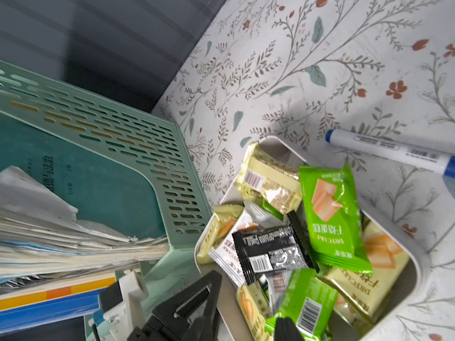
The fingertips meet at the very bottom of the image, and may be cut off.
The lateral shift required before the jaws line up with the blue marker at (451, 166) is 16.0 centimetres to the right.
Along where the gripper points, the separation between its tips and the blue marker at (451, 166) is 11.3 centimetres.
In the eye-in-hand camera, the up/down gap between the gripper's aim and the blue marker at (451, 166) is 2.3 centimetres up.
